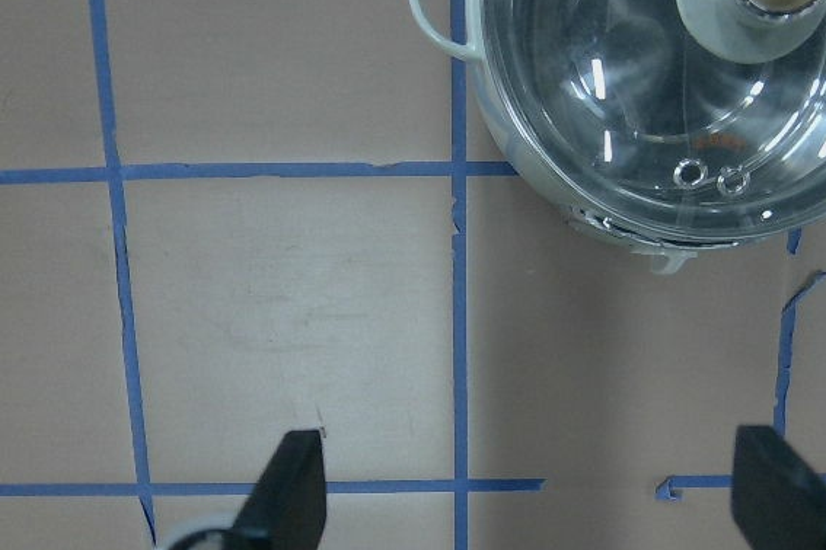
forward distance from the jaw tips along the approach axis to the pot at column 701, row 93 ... 0.277 m.
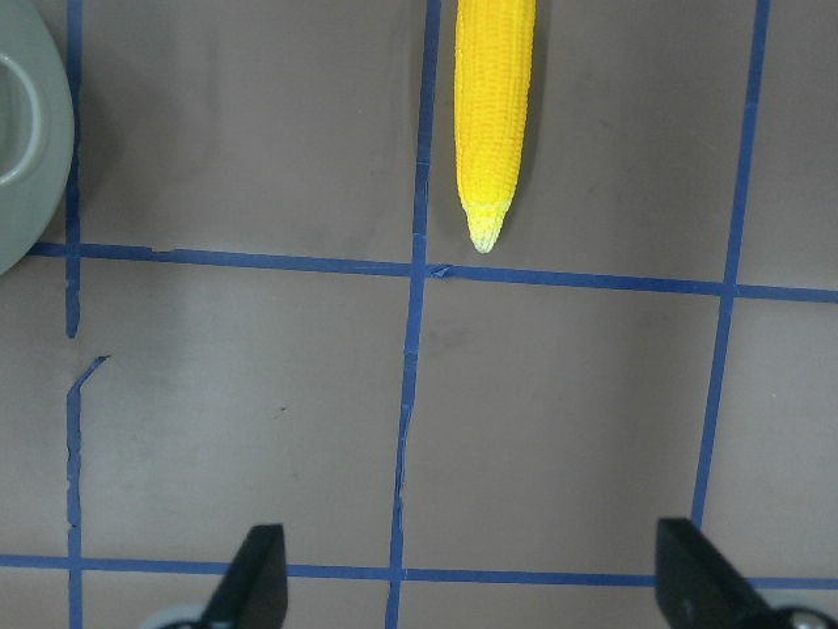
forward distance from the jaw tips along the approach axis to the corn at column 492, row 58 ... 0.241 m.
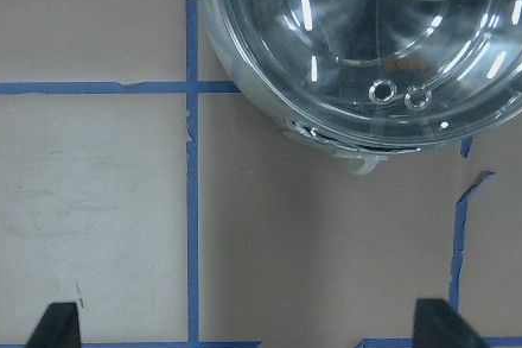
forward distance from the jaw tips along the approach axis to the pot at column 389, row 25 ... 0.274 m.
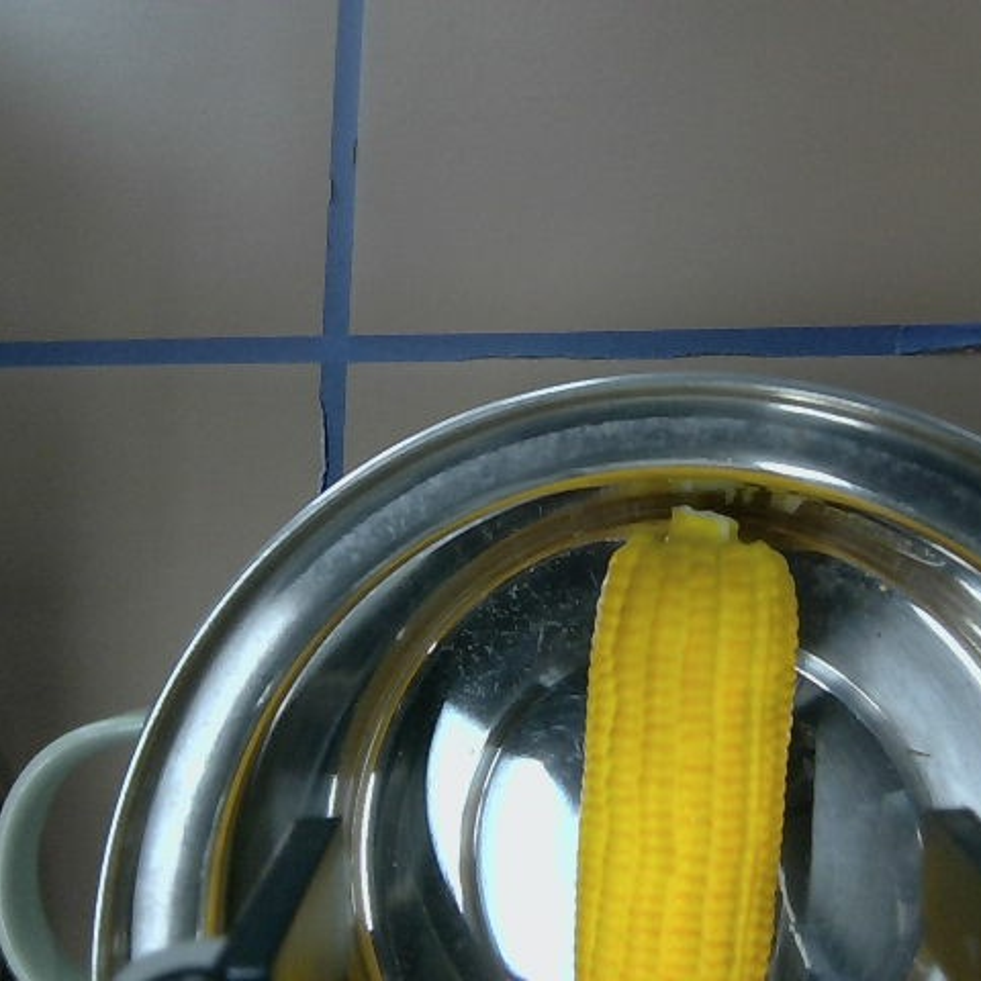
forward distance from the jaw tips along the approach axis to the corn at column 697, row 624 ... 0.055 m.
